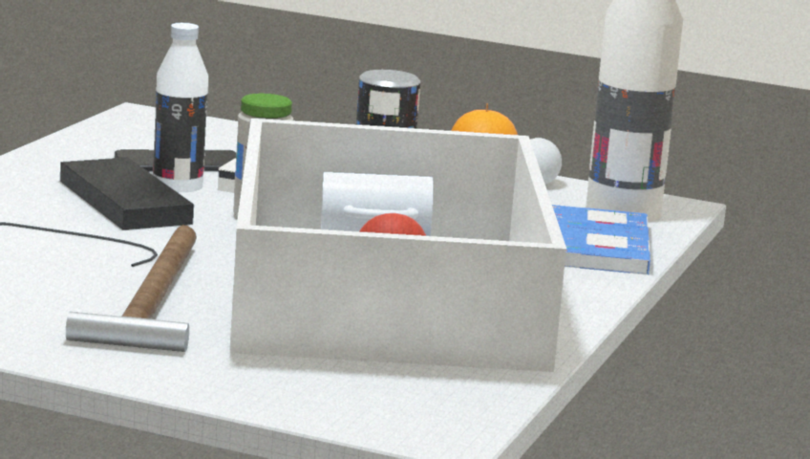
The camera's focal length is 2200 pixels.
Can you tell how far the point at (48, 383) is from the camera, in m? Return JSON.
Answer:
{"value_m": 1.92}
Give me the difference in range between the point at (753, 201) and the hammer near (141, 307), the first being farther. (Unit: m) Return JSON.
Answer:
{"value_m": 3.46}
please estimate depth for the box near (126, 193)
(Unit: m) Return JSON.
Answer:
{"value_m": 2.40}
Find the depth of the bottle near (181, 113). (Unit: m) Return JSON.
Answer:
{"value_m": 2.47}
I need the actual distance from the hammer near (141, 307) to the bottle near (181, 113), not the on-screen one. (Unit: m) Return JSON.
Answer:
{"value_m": 0.47}
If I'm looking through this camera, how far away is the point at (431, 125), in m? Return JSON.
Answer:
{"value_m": 5.99}
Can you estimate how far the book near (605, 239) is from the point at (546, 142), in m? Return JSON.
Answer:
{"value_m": 0.26}
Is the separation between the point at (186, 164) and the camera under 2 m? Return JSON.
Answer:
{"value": false}
